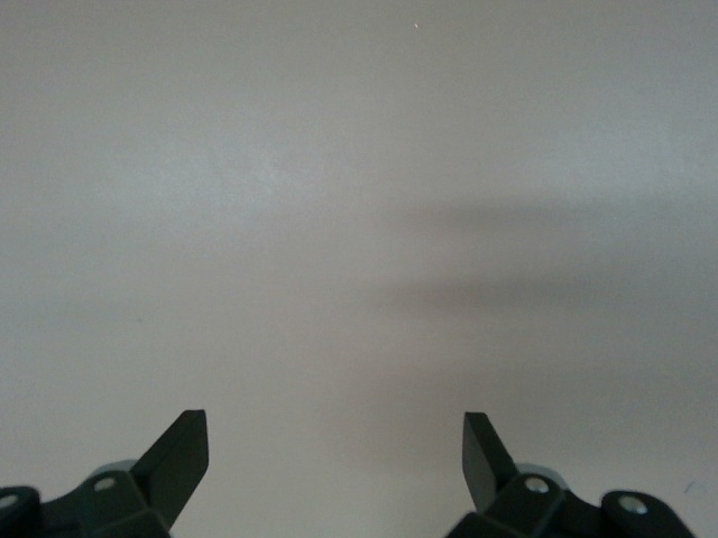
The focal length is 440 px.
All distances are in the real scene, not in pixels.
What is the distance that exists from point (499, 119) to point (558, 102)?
64 mm

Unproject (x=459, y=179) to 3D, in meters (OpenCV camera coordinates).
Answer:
(0.110, -0.108, 0.493)

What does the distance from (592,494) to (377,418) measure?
340 millimetres

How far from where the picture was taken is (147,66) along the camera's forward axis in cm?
49.1

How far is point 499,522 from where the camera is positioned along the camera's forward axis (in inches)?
3.27

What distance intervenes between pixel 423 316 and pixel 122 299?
376 millimetres

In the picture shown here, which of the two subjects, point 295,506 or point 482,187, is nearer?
point 482,187

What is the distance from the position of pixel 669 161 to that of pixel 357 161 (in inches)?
13.55

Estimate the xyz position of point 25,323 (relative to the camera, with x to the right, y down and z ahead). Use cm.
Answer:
(-43.4, 6.3, 55.7)

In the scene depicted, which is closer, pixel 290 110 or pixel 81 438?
pixel 290 110

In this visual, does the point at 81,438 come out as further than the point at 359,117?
Yes

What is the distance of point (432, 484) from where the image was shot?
0.57 m

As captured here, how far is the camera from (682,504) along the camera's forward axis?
59.7cm

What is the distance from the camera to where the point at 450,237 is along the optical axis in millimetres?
507

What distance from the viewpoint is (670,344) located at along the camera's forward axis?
0.52m

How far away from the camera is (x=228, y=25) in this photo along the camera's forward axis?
1.571ft

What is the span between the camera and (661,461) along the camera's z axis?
54.5 centimetres

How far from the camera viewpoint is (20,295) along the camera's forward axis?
1.806ft

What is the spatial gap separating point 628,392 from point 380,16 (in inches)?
20.84

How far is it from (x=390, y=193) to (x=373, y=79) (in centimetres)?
12.7

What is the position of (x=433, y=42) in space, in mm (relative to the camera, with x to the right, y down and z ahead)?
(78, -253, 470)
